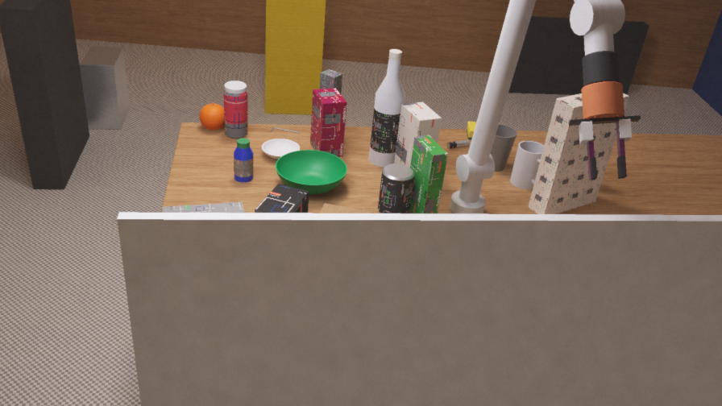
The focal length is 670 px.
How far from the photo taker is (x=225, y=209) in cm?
149.6

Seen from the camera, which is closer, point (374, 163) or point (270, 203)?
point (270, 203)

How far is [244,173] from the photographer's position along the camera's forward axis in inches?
63.39

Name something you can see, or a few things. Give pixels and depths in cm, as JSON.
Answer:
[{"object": "mug", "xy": [526, 164], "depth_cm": 168.1}, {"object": "box", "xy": [427, 175], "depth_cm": 147.5}, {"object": "bowl", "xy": [279, 147], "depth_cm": 177.9}, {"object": "bottle", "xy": [387, 113], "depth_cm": 167.1}]

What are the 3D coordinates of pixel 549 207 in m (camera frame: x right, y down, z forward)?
(0.449, 0.011, 1.594)

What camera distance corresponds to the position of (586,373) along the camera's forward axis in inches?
56.19

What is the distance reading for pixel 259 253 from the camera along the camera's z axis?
115.2cm

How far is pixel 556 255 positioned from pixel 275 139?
84.5 centimetres

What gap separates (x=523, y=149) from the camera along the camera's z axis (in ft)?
5.665

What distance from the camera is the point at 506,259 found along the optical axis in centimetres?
122.8

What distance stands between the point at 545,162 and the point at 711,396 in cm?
65.3

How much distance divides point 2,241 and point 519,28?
2.153 metres

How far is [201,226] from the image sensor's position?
110.8 centimetres

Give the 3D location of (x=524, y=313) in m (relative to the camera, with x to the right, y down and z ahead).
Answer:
(0.320, 0.217, 1.309)

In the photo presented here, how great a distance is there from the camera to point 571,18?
1170 millimetres

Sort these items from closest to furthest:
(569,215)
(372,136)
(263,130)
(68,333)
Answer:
(569,215) < (372,136) < (263,130) < (68,333)

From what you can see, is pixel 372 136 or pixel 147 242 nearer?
pixel 147 242

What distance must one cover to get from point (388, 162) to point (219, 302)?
69.8cm
